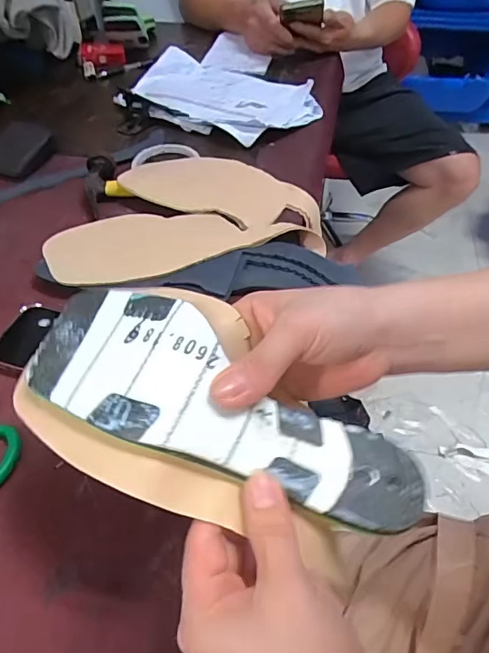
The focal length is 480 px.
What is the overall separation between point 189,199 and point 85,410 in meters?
0.39

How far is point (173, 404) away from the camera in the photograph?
23.2 cm

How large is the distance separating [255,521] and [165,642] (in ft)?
0.40

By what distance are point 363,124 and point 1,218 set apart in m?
0.87

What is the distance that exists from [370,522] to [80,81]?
2.968 ft

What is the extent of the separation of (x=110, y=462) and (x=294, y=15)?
2.872ft

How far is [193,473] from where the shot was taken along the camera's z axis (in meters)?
0.24

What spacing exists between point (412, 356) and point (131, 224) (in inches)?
14.88

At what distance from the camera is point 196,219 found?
1.856ft

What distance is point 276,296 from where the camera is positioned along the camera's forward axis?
0.903 feet

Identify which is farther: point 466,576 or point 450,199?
point 450,199

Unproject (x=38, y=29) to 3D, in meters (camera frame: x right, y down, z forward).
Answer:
(-0.332, -0.479, 0.787)

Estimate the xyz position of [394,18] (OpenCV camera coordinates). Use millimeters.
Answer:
(341, -698, 1102)

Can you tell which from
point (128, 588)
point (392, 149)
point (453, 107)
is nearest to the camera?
point (128, 588)

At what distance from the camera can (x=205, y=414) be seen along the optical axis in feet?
0.78

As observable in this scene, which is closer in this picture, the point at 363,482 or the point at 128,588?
the point at 363,482

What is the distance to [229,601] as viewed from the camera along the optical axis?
20.9cm

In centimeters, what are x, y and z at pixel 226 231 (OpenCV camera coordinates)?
(-2.0, -10.9, 55.7)

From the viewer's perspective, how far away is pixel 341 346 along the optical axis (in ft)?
0.84

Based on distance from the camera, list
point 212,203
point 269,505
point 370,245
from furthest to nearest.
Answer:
point 370,245
point 212,203
point 269,505

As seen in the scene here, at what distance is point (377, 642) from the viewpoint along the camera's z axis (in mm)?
325

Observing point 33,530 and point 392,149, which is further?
point 392,149

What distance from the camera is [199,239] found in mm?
557
